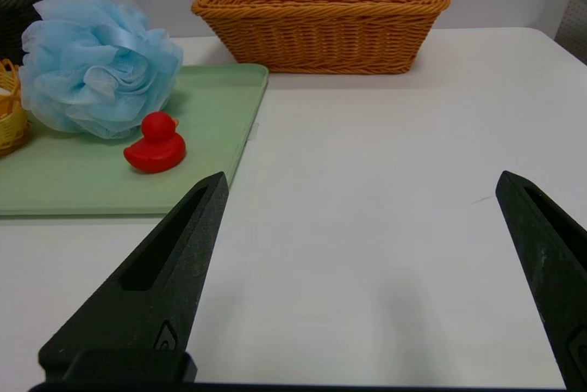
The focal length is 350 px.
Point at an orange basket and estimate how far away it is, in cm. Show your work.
Pixel: (319, 35)
Edges: (218, 37), (425, 37)
Size in pixels = 425 − 218 = 207 px
Actual size ≈ 24.3 cm
Distance from the camera = focal length × actual size / size in pixels = 350 × 24.3 / 207 = 41.1 cm
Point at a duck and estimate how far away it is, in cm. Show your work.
Pixel: (154, 146)
Edges: (142, 172), (175, 119)
Size in pixels = √((175 − 142)² + (172 − 119)²) = 62 px
Actual size ≈ 5.3 cm
Distance from the camera = focal length × actual size / size in pixels = 350 × 5.3 / 62 = 29.9 cm
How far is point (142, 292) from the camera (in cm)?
7.1
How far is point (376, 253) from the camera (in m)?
0.233
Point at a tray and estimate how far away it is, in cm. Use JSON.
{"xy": [88, 191], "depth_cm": 29.1}
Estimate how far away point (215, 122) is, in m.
0.366
